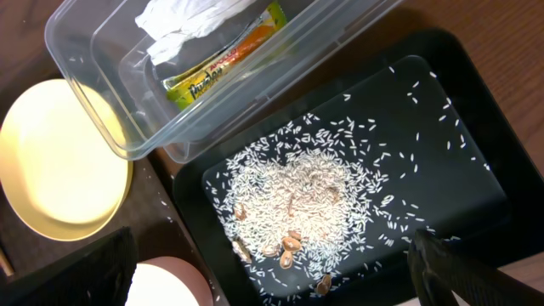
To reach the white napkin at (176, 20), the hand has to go left.
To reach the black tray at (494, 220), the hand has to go right.
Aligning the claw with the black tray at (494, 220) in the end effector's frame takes 191 mm right and 79 mm down.
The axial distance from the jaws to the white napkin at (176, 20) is 216 mm.
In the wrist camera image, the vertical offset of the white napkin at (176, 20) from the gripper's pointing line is 76 mm up.
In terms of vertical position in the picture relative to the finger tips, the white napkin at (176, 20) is further up.
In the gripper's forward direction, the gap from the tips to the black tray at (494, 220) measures 118 mm.
